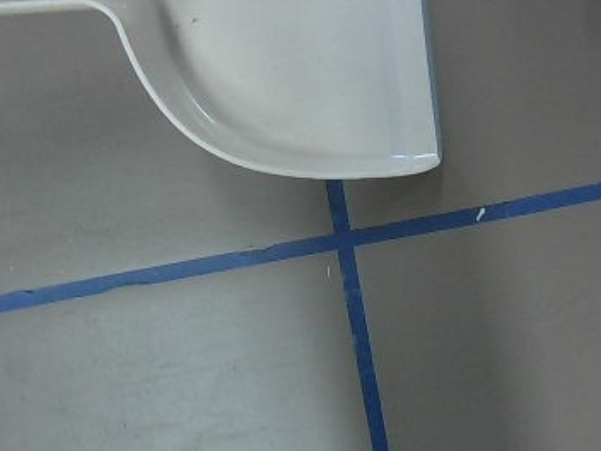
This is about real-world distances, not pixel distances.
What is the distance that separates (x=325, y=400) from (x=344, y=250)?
0.302 feet

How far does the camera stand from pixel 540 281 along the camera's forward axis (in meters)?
0.474

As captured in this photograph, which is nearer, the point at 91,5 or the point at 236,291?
the point at 91,5

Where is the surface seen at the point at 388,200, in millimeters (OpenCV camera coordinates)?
(52, -14, 472)

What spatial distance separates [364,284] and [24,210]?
20.4 cm

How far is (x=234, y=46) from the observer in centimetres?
46.4

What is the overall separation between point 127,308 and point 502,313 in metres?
0.225

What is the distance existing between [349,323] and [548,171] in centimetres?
14.8

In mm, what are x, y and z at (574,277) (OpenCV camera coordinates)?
(164, 31, 474)

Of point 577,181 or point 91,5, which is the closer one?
point 91,5

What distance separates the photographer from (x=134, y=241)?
47.3cm

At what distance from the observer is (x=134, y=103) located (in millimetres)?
469

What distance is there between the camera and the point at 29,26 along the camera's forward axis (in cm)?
46.7

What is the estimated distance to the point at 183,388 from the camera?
18.81 inches

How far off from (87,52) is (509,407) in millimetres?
326

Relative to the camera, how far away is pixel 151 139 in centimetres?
47.0

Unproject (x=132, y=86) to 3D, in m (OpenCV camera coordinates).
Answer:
(-0.097, -0.080, 0.469)

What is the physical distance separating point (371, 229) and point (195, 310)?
0.377 feet

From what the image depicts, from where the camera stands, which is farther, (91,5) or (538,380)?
(538,380)

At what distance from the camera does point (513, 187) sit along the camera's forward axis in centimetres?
47.2

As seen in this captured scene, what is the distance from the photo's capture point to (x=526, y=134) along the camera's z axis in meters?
0.470
